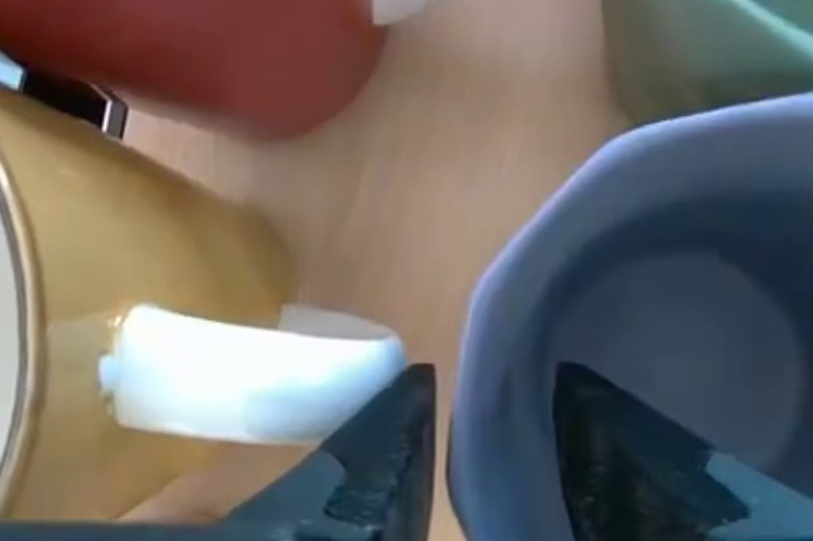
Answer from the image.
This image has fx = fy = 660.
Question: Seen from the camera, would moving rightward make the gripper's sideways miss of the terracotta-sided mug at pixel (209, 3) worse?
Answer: Yes

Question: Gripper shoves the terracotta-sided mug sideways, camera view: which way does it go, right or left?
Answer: Left

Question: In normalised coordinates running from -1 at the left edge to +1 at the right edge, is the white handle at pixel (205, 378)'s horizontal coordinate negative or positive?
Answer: Negative

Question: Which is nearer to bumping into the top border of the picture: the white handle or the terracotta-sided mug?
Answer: The terracotta-sided mug

